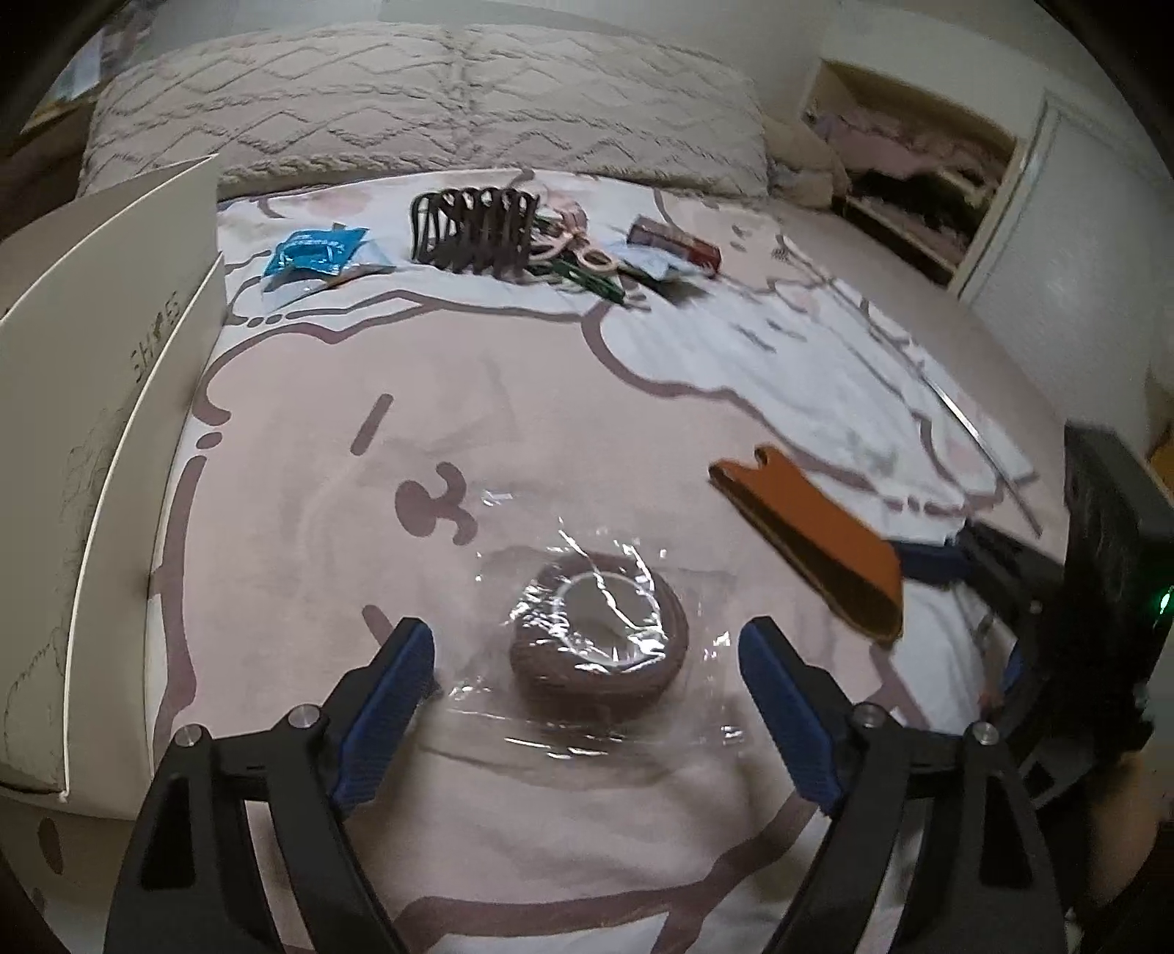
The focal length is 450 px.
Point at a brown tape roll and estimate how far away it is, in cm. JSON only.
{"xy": [601, 641], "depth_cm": 10.8}
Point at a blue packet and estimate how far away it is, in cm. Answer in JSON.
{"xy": [312, 249], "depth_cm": 23.6}
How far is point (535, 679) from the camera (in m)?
0.10
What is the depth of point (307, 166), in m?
0.39
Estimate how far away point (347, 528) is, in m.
0.14
